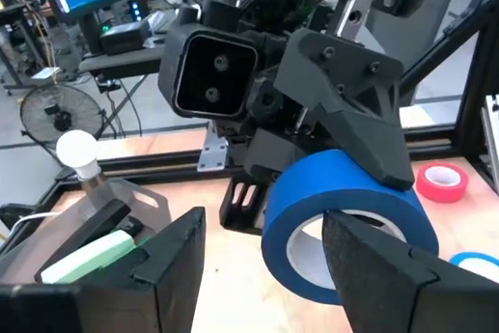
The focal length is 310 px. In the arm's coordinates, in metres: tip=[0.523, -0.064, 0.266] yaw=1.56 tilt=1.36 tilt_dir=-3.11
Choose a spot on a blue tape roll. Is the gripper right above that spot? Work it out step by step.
Blue tape roll: pixel (323, 183)
Where the gripper would land: (264, 230)
Gap right in the image ≈ 0.022 m
Gap up in the image ≈ 0.001 m
Image right, in the arm's axes = (cos(yaw), sin(yaw)) = (cos(1.56), sin(1.56)) = (0.011, 1.000)
Image up, in the arm's axes = (-sin(yaw), cos(yaw)) = (-1.000, 0.011)
Move = gap right · image right + gap up · image up = 0.022 · (0.011, 1.000) + 0.001 · (-1.000, 0.011) = (-0.001, 0.022) m
Target = tip + move = (0.523, -0.064) + (-0.001, 0.022) = (0.522, -0.042) m
Distance to move = √((-0.001)² + 0.022²) = 0.022 m
Lined up (within 0.02 m)? 0.022 ≥ 0.02, so no
